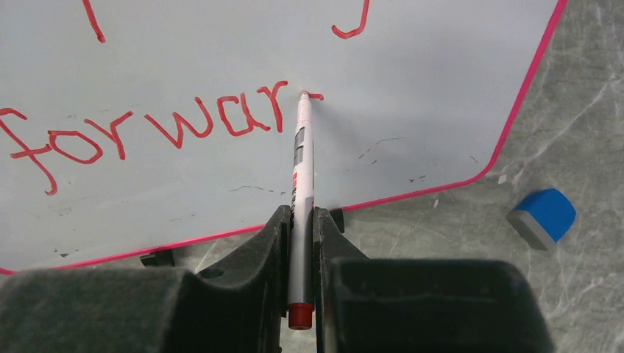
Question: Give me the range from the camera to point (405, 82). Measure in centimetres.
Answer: About 19.5 centimetres

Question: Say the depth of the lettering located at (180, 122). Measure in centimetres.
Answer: About 18.6 centimetres

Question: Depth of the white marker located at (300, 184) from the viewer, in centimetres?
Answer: About 14.5 centimetres

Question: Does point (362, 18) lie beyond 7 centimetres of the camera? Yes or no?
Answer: Yes

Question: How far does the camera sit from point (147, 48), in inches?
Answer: About 6.0 inches

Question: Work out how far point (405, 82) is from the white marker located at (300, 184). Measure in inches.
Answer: About 3.9 inches

